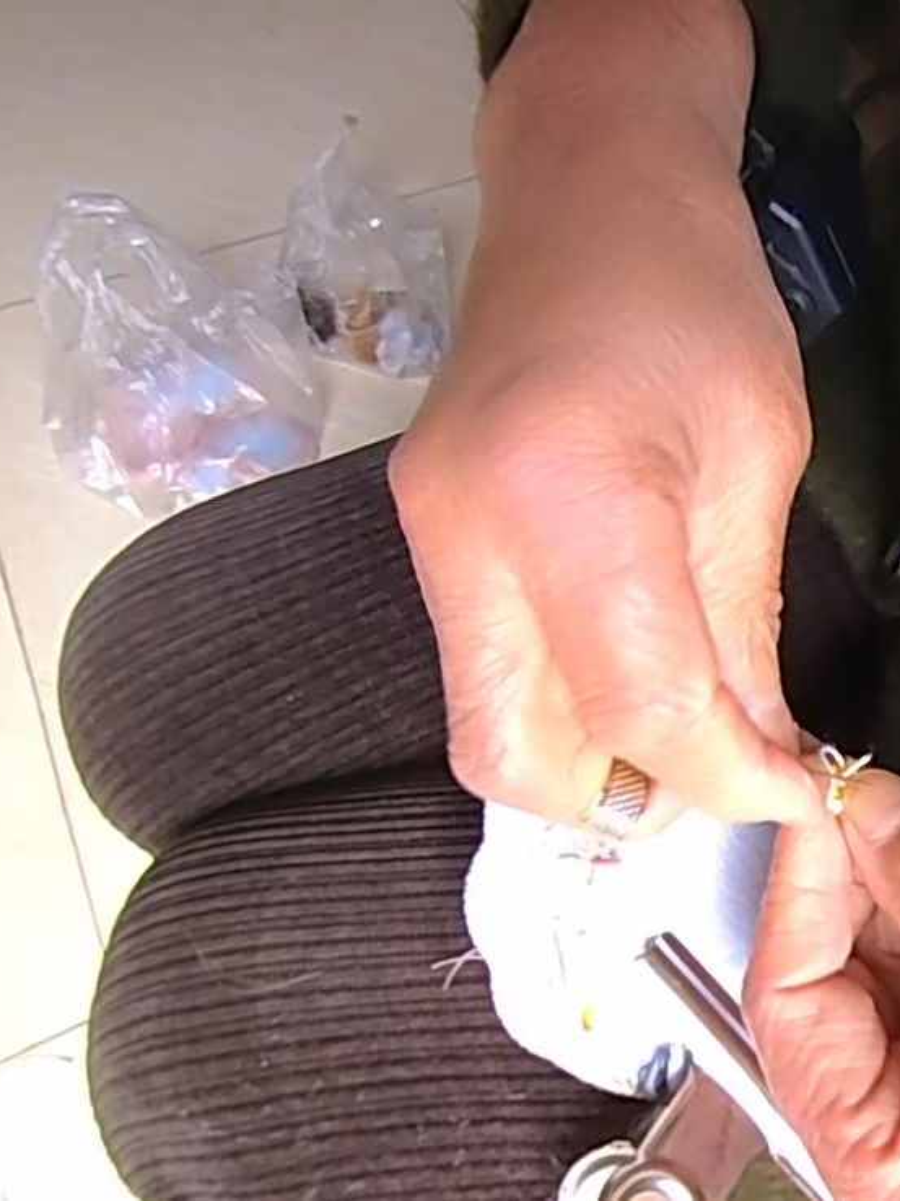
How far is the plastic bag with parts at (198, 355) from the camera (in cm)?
68.5
